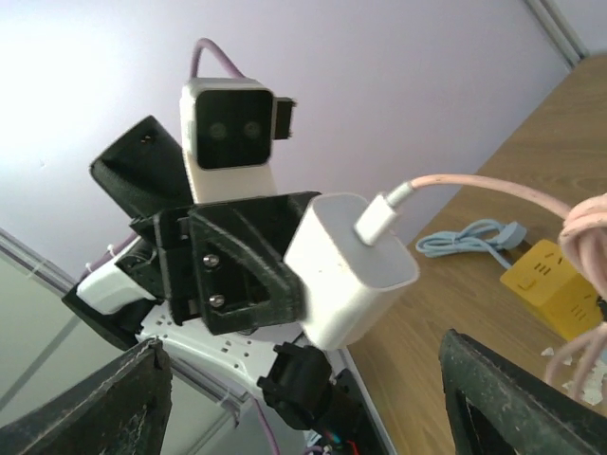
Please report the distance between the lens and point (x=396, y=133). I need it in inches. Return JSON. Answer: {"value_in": 28.7}
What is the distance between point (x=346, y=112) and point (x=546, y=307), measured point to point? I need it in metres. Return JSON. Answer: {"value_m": 0.506}
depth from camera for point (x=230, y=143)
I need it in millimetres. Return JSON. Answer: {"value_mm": 193}
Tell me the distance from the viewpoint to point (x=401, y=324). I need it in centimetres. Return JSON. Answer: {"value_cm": 58.1}
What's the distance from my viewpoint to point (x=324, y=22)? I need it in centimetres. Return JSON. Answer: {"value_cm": 66.8}
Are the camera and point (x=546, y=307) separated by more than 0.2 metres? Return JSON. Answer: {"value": true}
